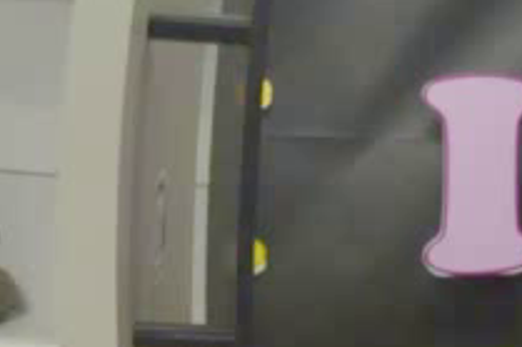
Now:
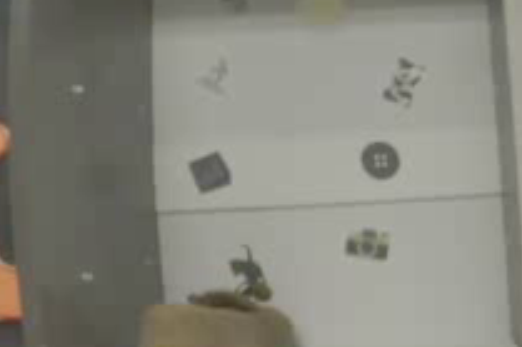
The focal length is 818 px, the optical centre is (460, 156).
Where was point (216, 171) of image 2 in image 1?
out of view
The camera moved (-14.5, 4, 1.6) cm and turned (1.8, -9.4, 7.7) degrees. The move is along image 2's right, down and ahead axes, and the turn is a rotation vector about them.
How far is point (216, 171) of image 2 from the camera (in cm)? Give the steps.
Same point in image 1: out of view, so can't triangulate
Depth by eye: about 79.2 cm
